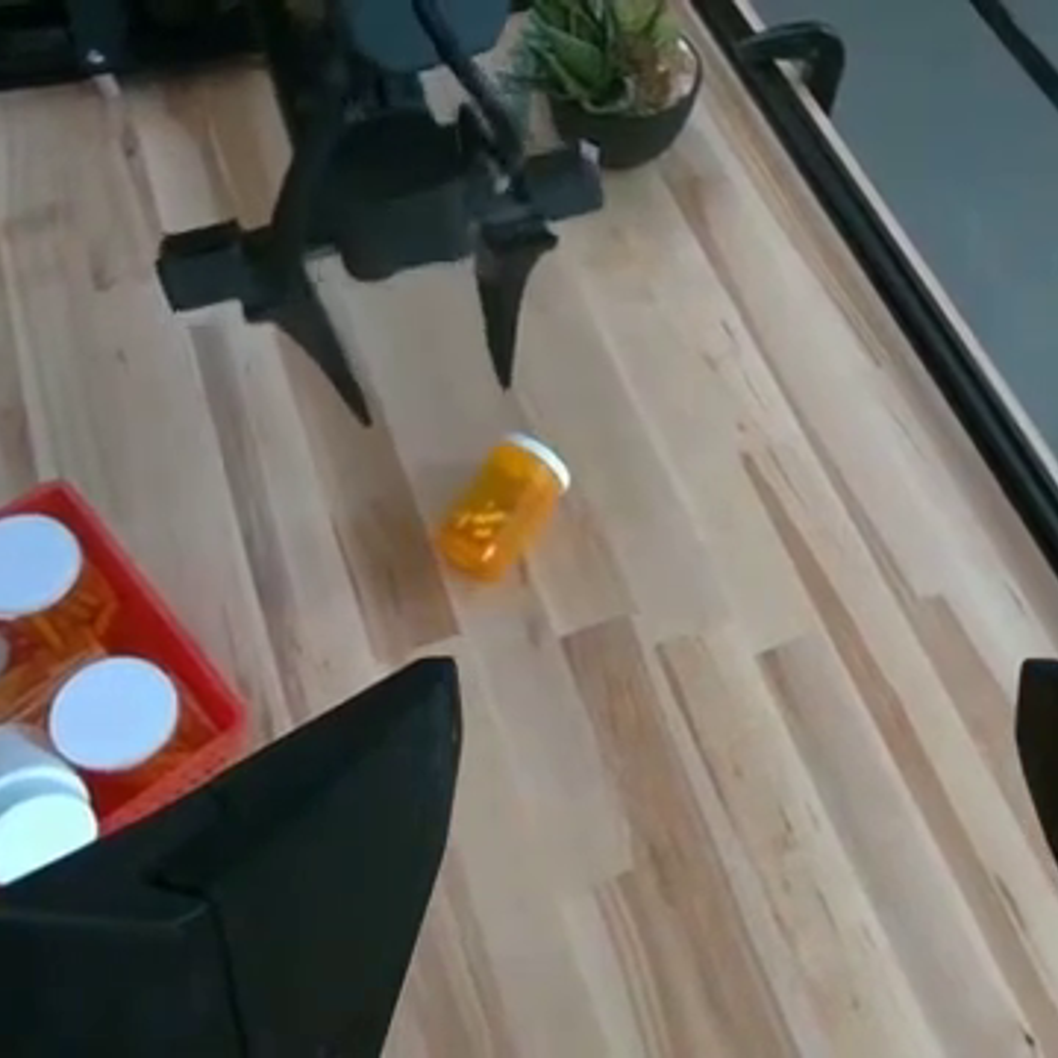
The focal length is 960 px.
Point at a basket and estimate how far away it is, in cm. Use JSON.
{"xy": [148, 633], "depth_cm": 40.4}
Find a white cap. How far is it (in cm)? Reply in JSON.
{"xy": [16, 571], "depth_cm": 37.3}
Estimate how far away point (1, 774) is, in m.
0.350
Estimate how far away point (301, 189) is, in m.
0.357
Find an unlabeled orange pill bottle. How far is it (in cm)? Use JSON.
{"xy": [501, 512], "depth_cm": 47.7}
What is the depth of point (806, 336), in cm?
59.2
